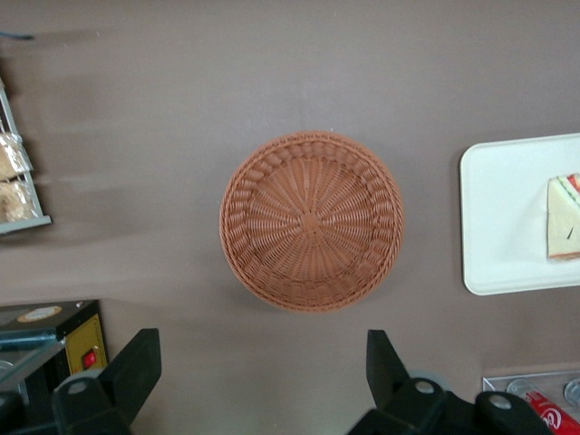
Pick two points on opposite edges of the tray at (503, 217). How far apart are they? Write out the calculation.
True size: about 26.5 cm
Edge pixels: (519, 139), (524, 290)
Size in pixels = sqrt((524 - 519)^2 + (290 - 139)^2) = 151 px
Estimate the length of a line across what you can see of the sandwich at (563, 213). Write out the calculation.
True size: about 14.9 cm
Edge pixels: (563, 175), (563, 260)
Size in pixels = 260 - 175 = 85 px
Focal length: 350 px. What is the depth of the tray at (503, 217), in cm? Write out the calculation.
Depth = focal length * true size / size in pixels = 350 * 26.5 / 151 = 61.4 cm
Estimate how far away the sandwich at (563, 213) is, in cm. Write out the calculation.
Depth = focal length * true size / size in pixels = 350 * 14.9 / 85 = 61.4 cm
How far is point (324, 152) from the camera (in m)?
0.567
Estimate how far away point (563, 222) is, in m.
0.593
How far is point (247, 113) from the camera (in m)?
0.586
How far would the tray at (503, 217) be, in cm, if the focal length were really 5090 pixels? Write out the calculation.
Depth = focal length * true size / size in pixels = 5090 * 26.5 / 151 = 893.3 cm
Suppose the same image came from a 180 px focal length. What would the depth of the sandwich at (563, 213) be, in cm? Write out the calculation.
Depth = focal length * true size / size in pixels = 180 * 14.9 / 85 = 31.6 cm
